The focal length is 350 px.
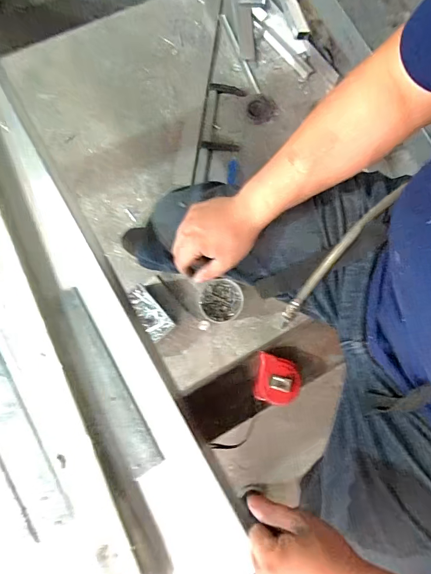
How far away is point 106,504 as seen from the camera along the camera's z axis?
0.420 metres

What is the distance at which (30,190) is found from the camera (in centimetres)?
47.6

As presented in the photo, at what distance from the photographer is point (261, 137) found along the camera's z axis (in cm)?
109.4

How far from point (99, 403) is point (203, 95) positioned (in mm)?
1046

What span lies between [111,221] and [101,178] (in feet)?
0.465

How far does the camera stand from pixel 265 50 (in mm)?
1133

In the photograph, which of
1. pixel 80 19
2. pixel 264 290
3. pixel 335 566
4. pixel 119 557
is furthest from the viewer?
pixel 80 19

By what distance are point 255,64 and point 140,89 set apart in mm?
412

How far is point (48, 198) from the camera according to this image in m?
0.481

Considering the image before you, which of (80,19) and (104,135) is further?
(104,135)

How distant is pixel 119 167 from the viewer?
1044 millimetres

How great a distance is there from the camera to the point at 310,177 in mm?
398

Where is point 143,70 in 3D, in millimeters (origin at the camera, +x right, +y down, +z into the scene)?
(-220, -678, 1026)

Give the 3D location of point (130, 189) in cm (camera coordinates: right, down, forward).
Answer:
(-25.4, -30.7, 104.6)

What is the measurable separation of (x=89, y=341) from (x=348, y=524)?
15.45 inches

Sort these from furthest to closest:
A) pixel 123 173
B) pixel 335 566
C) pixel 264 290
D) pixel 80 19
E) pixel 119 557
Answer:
pixel 123 173 → pixel 80 19 → pixel 264 290 → pixel 119 557 → pixel 335 566

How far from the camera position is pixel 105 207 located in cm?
103.3

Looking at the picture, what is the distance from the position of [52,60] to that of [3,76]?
631 mm

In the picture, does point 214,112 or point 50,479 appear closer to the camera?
point 50,479

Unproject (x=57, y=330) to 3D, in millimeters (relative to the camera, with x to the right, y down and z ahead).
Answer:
(-193, 50, 443)

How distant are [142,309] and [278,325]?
0.389m

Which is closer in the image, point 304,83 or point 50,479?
point 50,479

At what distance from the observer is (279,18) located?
1.102 meters
